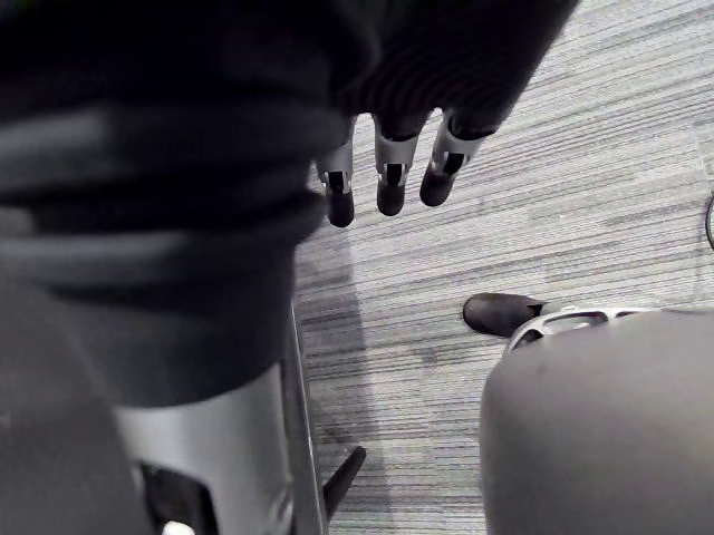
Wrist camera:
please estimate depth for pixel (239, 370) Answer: 6.0 centimeters
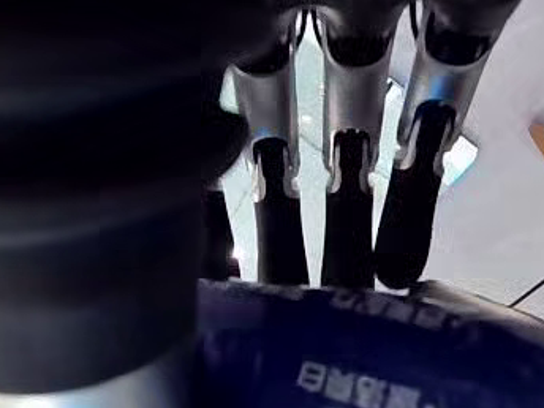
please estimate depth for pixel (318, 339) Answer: 8.0 centimeters
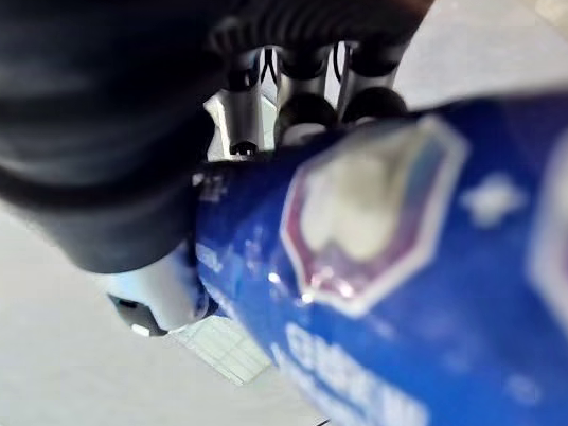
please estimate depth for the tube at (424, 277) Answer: 4.9 centimeters
